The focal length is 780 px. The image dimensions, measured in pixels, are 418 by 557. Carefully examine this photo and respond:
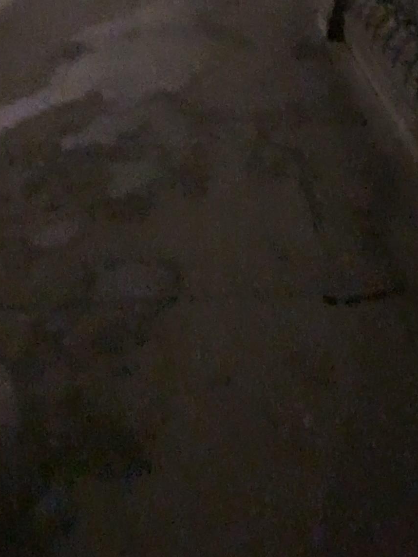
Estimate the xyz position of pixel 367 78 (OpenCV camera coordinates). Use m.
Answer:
(0.81, -1.02, 3.90)

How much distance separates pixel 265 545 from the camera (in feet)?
5.23

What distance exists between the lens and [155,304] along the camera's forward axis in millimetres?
2355

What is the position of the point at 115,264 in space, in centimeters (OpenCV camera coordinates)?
(-30, -5, 257)

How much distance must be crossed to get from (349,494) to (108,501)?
1.67ft

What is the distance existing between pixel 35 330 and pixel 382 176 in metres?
1.50

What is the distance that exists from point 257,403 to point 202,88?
2.50 metres

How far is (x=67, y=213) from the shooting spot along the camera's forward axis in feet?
9.53

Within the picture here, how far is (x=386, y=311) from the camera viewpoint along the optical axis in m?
2.25

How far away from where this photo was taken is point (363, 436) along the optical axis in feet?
6.01

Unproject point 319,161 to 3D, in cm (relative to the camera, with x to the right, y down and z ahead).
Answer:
(46, -48, 320)

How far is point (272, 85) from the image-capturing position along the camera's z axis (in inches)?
161

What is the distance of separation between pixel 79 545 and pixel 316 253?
1278 mm

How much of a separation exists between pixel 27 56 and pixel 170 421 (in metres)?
3.49

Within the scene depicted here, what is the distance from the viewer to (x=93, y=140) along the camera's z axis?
352cm

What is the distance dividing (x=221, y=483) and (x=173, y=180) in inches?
63.4

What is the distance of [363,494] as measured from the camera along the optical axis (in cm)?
168

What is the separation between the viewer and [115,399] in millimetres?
1997
